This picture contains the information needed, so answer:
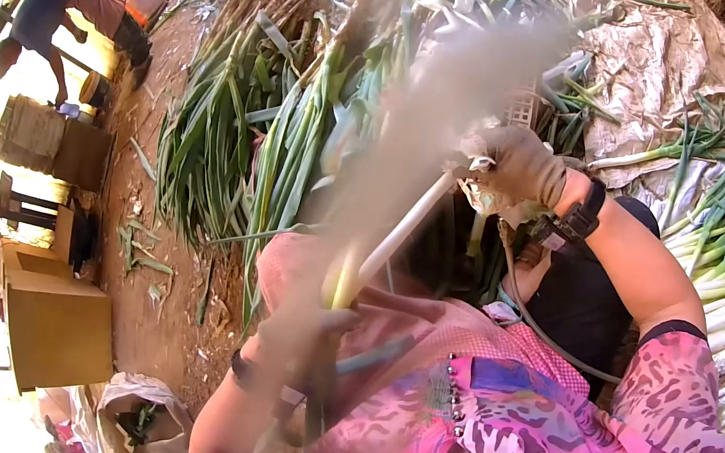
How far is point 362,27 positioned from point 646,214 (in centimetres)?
76.6

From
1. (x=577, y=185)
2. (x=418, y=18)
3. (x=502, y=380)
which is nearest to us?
(x=577, y=185)

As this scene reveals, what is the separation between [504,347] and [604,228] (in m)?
0.232

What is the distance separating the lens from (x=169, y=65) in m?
1.713

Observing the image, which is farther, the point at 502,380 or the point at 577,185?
the point at 502,380

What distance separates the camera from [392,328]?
507 millimetres

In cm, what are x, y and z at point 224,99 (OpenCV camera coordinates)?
(-37.7, -33.1, 76.9)

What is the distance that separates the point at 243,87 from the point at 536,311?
0.871 metres

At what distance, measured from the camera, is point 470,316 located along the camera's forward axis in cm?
53.0

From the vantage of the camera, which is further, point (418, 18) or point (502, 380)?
point (418, 18)

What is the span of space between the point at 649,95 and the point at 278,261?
124.8cm

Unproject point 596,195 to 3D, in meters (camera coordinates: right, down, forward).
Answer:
(0.245, -0.030, 0.276)

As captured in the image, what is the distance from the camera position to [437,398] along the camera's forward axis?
0.286 metres

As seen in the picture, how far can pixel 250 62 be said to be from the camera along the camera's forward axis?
809 millimetres

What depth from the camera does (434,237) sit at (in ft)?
2.761

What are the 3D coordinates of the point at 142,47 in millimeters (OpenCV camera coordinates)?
(-1690, -1284, 1745)

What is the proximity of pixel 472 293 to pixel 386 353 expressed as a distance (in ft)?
1.376

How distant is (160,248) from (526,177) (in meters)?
1.557

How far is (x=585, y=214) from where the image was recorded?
0.278 meters

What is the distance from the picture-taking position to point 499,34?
833 millimetres

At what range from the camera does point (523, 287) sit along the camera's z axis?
620mm

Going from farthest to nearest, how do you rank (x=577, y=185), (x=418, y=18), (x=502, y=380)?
(x=418, y=18), (x=502, y=380), (x=577, y=185)
